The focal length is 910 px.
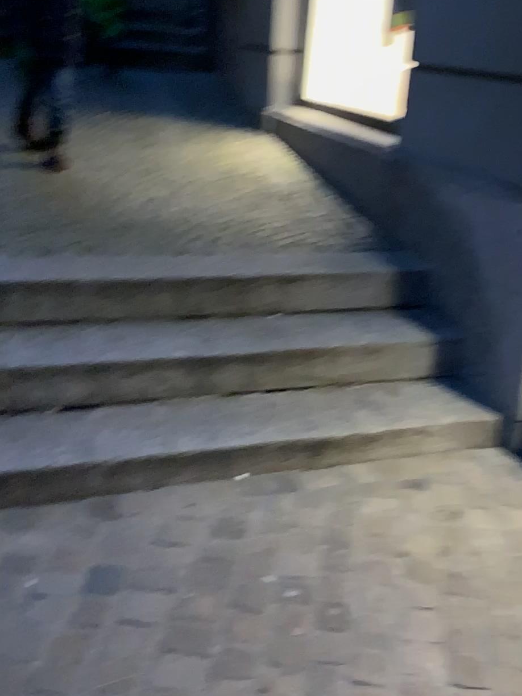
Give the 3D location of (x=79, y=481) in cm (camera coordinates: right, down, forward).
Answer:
(-47, 34, 241)

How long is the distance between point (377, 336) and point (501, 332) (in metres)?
0.38

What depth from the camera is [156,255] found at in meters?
3.01

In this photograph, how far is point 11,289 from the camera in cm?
288

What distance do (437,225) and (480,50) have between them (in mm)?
538

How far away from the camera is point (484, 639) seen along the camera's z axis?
6.34ft

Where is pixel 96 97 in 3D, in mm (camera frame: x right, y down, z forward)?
(-729, -1109, 4021)

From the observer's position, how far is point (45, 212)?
143 inches

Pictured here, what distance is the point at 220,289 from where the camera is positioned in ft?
9.93

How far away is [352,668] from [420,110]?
5.57 feet

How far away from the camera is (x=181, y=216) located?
149 inches

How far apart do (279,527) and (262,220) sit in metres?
1.74

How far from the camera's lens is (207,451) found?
2.56 meters

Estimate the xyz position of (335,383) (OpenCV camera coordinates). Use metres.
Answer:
(0.23, 0.11, 2.87)

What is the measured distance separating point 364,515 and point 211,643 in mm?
629

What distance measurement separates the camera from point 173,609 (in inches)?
78.7

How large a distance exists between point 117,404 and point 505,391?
1160 mm

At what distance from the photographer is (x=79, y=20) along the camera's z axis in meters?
3.87
